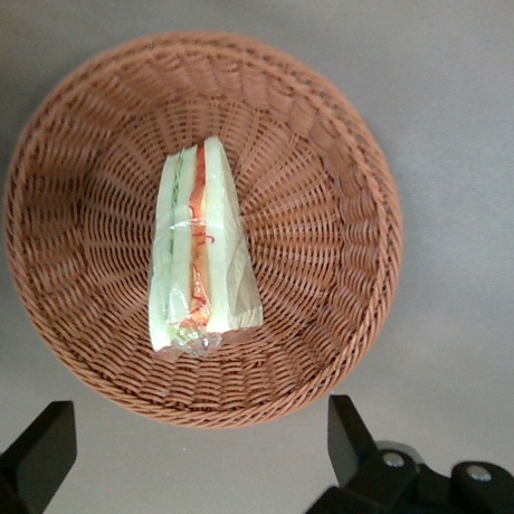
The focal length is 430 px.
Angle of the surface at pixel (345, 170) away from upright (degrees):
24 degrees
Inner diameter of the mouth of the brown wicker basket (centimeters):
27.4 cm
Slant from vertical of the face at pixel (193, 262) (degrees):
47 degrees
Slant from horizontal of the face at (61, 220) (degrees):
62 degrees
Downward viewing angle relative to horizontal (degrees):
74 degrees
